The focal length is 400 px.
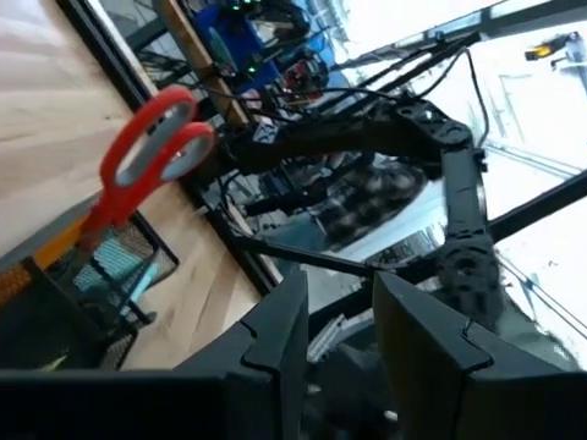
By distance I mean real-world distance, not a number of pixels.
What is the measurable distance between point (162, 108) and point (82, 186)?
0.258 m

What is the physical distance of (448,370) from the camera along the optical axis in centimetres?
6.2

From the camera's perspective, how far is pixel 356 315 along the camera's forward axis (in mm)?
753

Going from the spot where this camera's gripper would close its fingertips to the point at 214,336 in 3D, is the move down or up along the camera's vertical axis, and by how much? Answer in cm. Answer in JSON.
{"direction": "down", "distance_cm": 13.0}

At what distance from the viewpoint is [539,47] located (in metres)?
2.962

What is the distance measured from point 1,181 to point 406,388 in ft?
1.200

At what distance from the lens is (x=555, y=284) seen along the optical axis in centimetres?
389.0

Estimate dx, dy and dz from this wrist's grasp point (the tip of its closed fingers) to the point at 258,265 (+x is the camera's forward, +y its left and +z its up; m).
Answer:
(0.651, 0.081, -0.067)

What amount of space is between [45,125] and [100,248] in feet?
0.708

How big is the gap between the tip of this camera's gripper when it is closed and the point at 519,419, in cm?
6.5

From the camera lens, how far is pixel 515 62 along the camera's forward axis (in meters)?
3.485

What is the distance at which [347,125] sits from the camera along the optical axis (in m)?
0.600

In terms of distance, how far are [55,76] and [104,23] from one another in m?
0.247

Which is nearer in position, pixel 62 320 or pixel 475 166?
pixel 62 320

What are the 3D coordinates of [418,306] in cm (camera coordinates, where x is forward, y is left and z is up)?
(8.0, -2.6, -1.8)

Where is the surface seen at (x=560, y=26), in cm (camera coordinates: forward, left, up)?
(189.8, -133.0, 96.6)

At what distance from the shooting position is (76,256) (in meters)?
0.256

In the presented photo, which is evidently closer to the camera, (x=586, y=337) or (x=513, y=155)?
(x=586, y=337)

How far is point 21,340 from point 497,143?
4.858 m

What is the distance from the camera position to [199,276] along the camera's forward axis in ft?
1.842

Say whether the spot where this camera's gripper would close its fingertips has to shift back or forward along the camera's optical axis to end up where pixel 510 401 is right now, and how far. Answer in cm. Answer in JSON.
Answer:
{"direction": "back", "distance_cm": 6.2}

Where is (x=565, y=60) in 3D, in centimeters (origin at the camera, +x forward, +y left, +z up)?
(297.8, -212.8, 124.9)

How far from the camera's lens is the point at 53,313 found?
0.212 metres

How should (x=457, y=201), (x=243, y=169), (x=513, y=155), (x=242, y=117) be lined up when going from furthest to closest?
1. (x=513, y=155)
2. (x=242, y=117)
3. (x=243, y=169)
4. (x=457, y=201)

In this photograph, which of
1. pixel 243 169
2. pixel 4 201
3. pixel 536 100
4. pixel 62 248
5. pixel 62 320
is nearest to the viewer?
pixel 62 320

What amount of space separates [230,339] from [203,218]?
63.2 centimetres
